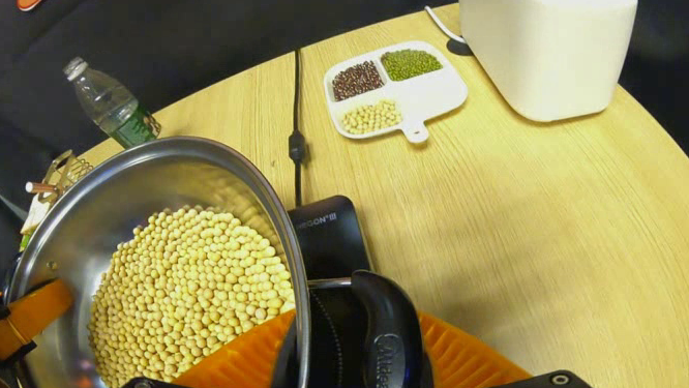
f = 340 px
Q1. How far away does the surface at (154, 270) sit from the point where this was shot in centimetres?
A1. 18.9

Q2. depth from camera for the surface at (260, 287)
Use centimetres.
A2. 16.7

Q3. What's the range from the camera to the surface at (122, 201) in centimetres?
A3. 19.9

